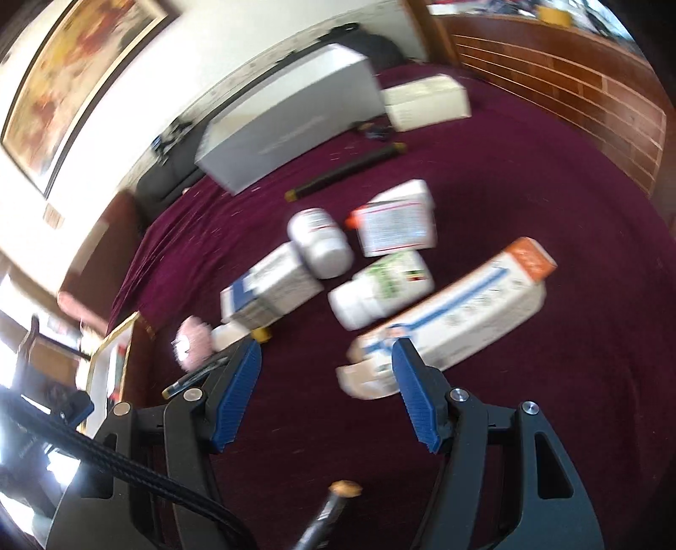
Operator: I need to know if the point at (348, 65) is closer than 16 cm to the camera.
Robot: no
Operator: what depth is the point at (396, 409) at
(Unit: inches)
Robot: 5.4
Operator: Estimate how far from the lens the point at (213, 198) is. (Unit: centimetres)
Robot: 45.9
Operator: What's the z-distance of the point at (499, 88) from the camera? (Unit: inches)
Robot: 9.7
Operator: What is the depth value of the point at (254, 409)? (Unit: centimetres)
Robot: 18.1
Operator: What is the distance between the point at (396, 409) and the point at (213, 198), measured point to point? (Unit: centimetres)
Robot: 47.4
